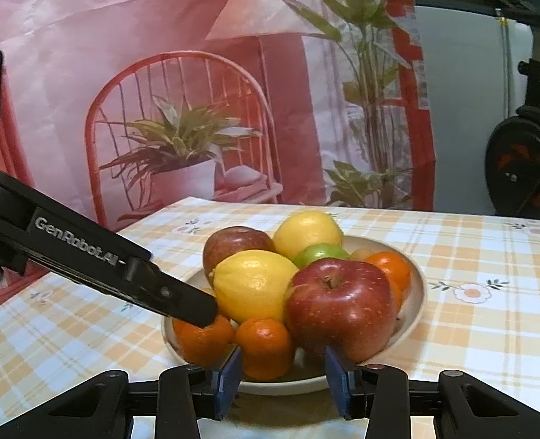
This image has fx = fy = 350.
- distance from camera to the surface at 532,200: 1.037 metres
- camera depth of the surface at 444,413: 0.068 metres
- the surface at 120,392 depth estimate: 0.074 metres
- the surface at 135,199 farther than the surface at 165,246 by: 0.244 metres
- the surface at 95,428 distance to camera: 0.057 metres
